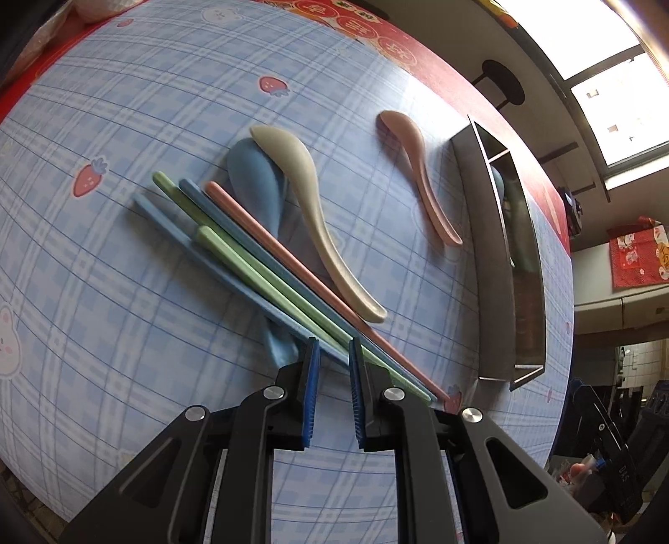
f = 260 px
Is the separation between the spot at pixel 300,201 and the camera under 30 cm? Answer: yep
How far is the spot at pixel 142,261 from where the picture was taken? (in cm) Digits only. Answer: 11.2
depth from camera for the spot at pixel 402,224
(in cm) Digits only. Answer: 18.9
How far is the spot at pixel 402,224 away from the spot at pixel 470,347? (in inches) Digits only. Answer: 4.9
